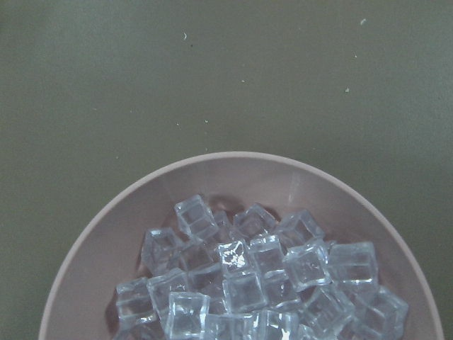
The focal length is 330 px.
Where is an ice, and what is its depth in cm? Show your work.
Location: (187, 311)
Opposite edges: (168, 314), (204, 319)
Size in the image = sqrt((204 - 168)^2 + (319 - 314)^2) = 36 px
True size: about 2.2 cm
Distance from the camera = focal length * true size / size in the image = 330 * 2.2 / 36 = 20.2 cm
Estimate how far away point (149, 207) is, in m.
0.205
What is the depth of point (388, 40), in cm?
30.2
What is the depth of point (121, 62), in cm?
30.0
